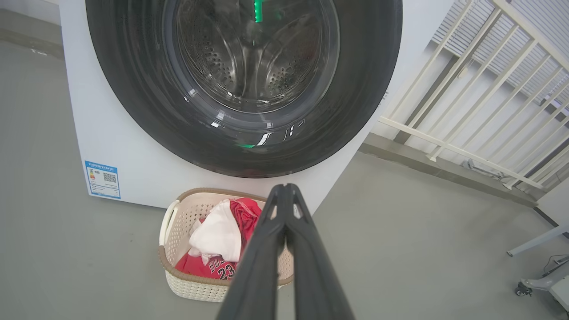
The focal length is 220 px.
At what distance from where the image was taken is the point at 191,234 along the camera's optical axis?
0.515m

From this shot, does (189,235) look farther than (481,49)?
No

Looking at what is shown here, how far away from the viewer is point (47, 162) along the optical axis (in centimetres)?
52.6

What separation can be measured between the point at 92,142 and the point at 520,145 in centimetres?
229.7

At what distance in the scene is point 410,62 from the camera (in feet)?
1.301

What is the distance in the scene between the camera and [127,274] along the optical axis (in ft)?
1.458

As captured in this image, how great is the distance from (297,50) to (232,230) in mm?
412

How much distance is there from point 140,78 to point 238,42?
7.44 inches

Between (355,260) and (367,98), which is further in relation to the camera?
(355,260)

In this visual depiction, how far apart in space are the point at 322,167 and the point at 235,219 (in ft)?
0.797

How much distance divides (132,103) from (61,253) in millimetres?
349

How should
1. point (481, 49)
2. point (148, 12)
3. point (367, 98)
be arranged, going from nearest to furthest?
point (148, 12) → point (367, 98) → point (481, 49)

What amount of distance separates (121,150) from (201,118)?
181mm

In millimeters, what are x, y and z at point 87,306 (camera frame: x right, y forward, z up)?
(-370, 378, -254)

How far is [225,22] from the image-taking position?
382 millimetres

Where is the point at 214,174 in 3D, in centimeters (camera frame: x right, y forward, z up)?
(-16.7, 51.2, -0.8)

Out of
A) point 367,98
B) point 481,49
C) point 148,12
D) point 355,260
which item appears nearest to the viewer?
point 148,12

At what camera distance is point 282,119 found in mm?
487

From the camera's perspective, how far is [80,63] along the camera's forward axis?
33.0 centimetres

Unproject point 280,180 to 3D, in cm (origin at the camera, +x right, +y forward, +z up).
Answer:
(-1.3, 54.8, -2.6)

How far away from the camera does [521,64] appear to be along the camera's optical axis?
3.725 feet

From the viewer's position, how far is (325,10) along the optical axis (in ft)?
1.224

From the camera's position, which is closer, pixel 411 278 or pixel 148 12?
pixel 148 12
